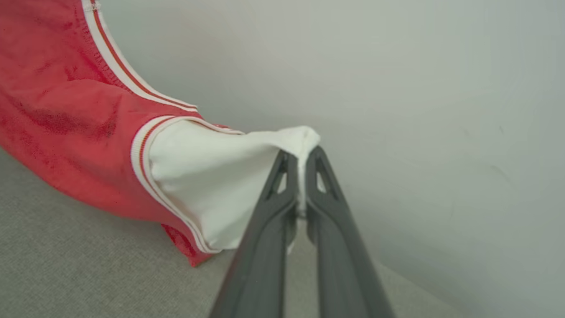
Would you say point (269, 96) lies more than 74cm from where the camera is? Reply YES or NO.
NO
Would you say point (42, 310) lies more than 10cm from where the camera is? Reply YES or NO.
YES
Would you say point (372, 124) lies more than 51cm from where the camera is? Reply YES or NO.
NO
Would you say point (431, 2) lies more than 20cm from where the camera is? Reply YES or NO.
YES
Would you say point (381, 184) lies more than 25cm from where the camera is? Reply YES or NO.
YES
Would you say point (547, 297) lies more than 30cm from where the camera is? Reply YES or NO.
YES
